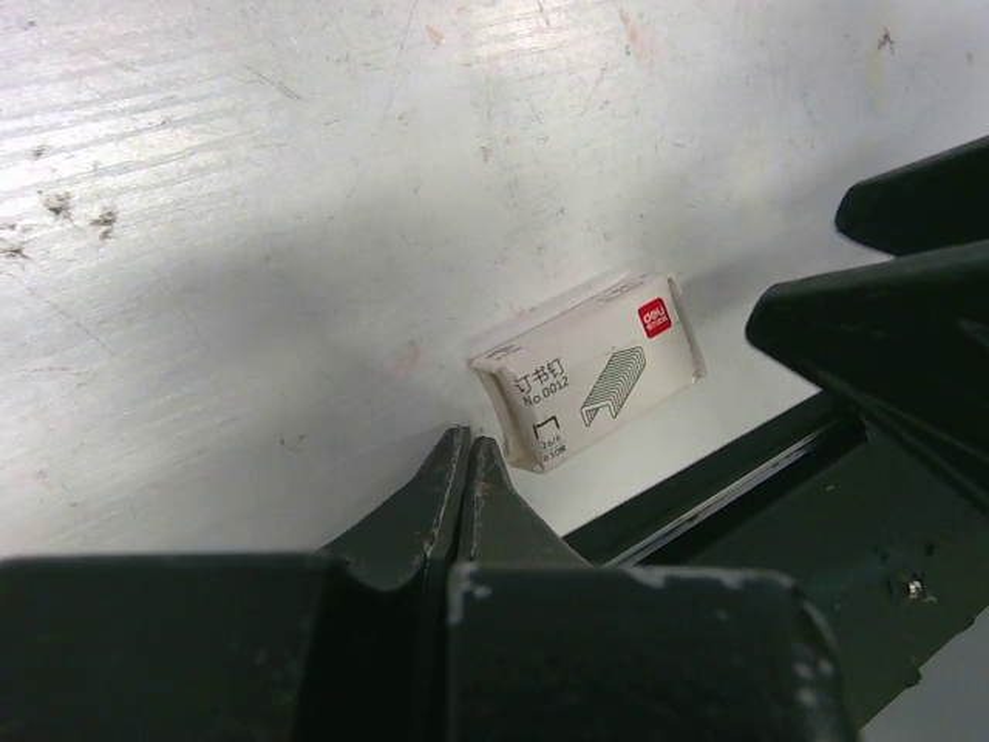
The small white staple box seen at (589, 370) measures 3cm across.
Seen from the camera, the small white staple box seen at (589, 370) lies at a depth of 15cm.
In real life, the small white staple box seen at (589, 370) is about 5cm long.
